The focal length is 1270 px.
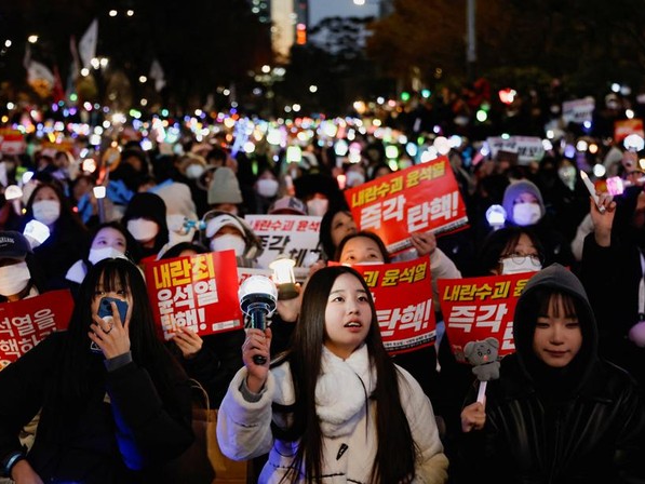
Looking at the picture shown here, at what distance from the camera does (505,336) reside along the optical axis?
22.1 ft

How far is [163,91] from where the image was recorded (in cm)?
7479

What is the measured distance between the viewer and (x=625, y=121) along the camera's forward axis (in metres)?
18.5

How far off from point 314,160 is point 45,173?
759cm

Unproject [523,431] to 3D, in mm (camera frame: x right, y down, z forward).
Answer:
(742, 700, 4681)

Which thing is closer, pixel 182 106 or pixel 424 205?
pixel 424 205

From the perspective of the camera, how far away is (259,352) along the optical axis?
4472mm

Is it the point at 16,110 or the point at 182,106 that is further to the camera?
the point at 182,106

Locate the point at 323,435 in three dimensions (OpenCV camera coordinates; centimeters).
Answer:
(0, 75, 487)

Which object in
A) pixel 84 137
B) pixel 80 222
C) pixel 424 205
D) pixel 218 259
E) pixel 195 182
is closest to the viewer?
pixel 218 259

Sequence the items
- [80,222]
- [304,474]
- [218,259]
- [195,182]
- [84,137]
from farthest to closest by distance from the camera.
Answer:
[84,137], [195,182], [80,222], [218,259], [304,474]

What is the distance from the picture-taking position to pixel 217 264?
7128 mm

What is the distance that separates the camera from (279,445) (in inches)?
193

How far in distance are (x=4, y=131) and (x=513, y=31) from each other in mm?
25968

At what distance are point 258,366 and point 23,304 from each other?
2308 mm

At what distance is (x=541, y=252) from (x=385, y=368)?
2633mm

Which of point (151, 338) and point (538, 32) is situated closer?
point (151, 338)

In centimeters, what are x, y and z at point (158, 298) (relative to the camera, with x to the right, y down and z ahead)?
(-92, 32, 708)

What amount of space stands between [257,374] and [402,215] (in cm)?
458

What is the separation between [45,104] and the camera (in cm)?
6628

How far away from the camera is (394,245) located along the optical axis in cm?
880

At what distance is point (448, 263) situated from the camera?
8.27m

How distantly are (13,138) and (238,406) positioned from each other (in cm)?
1618
